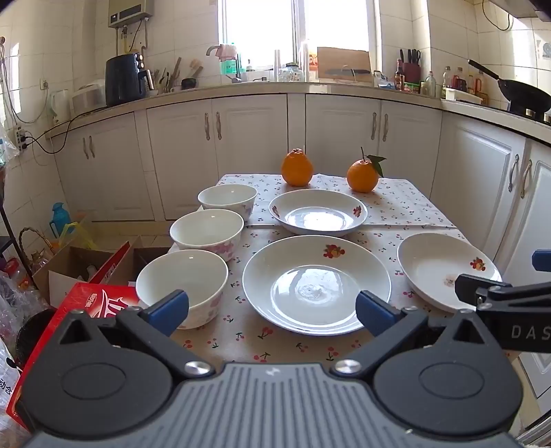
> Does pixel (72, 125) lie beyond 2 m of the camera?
Nope
